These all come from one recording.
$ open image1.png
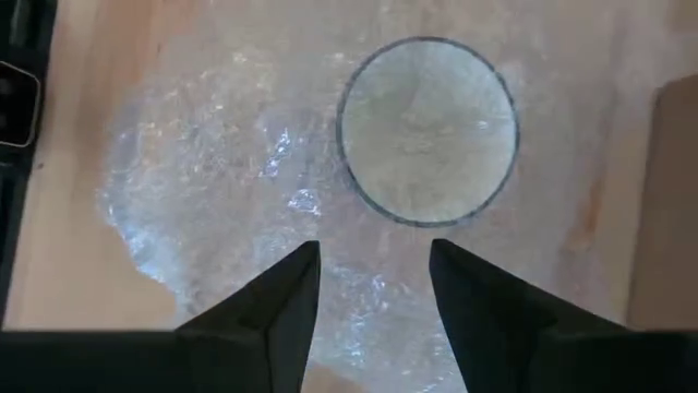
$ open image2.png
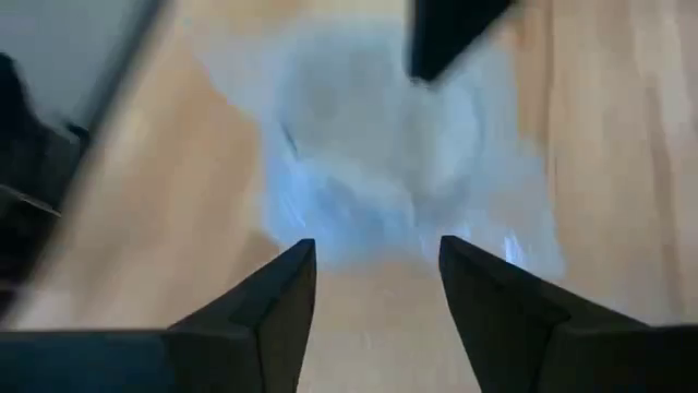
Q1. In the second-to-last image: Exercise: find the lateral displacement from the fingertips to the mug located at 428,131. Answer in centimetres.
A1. 5.0 cm to the right

